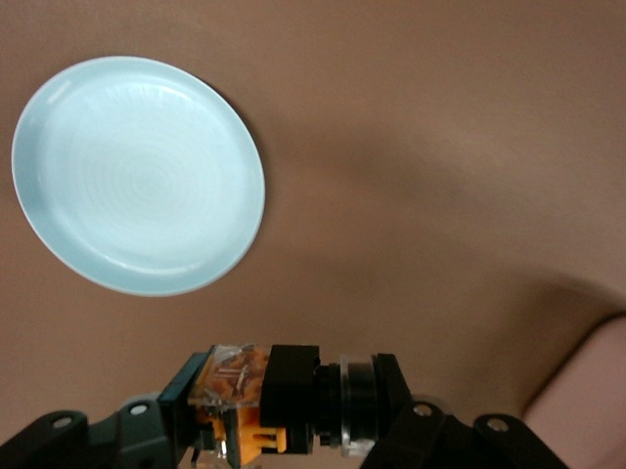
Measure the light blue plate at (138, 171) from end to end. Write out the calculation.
True span ≈ 18.2 cm
Edge pixels: (14, 176), (262, 176)
Span in the image = 262 - 14 = 248 px
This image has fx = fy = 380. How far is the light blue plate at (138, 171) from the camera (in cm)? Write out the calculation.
Distance = focal length × true span / span in the image = 380 × 18.2 / 248 = 27.9 cm
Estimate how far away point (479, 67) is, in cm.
30.2
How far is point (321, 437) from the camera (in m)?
0.125
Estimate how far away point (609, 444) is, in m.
0.335
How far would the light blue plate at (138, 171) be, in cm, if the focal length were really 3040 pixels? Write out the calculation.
Distance = focal length × true span / span in the image = 3040 × 18.2 / 248 = 223.1 cm
